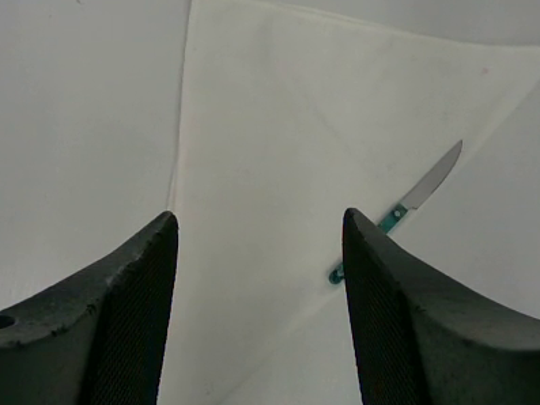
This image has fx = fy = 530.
[request] How far is the cloth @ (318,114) in front of your fingers, counting only the direction they point? Roughly is fine.
[reply] about 12 in
[request] What forward advance puts the fingertips level with the teal handle @ (397,212)? Roughly is fine.
[reply] about 9 in
[request] Where does the teal handle @ (397,212) sit laterally compared with the fingertips? Roughly is fine.
[reply] right 6 in
